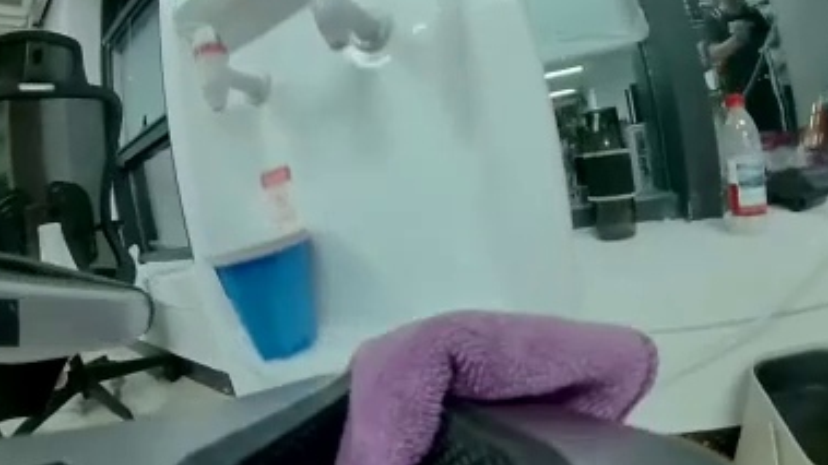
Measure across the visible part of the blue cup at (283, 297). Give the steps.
True size ≈ 5.3 cm
Edge pixels: (236, 313), (313, 288)
Size in the image = √((313 - 236)² + (313 - 288)²) = 81 px
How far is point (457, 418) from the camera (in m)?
0.068
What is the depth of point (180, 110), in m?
0.256
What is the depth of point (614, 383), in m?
0.068
